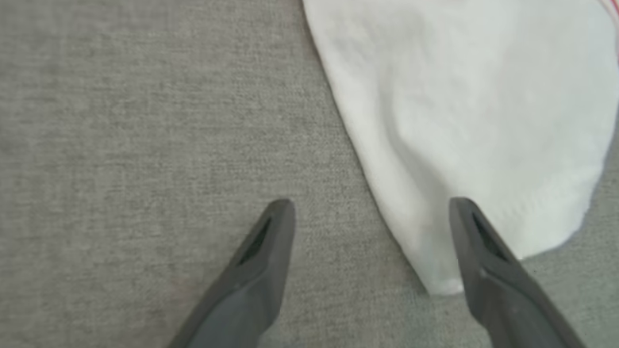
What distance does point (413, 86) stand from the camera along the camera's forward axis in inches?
4.31

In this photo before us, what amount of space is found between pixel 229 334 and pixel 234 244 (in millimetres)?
38

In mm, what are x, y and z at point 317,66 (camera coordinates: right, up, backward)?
(2, 35, -127)

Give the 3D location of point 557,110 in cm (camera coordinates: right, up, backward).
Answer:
(6.7, 1.7, -9.6)

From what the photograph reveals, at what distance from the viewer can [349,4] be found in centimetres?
12.3

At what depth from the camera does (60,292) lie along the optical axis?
98mm

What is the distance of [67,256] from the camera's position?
10.0 centimetres

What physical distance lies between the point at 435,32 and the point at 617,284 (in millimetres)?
118

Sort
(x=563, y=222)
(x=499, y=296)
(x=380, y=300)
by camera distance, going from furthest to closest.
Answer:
(x=380, y=300)
(x=563, y=222)
(x=499, y=296)

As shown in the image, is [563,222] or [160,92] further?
[160,92]

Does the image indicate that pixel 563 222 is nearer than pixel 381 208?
Yes

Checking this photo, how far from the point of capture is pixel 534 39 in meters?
0.10

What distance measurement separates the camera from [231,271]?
0.08 meters

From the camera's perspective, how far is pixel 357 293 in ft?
0.36

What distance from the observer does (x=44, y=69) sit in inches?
4.34

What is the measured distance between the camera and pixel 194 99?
116mm

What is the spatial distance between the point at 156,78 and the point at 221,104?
0.02 m

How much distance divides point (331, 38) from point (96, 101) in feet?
0.22

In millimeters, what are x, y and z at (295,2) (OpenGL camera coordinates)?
(-5, 58, -132)

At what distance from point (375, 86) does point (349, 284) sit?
59 millimetres

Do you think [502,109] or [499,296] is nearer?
[499,296]

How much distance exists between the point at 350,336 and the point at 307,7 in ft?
0.33

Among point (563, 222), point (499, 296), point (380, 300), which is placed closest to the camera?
point (499, 296)
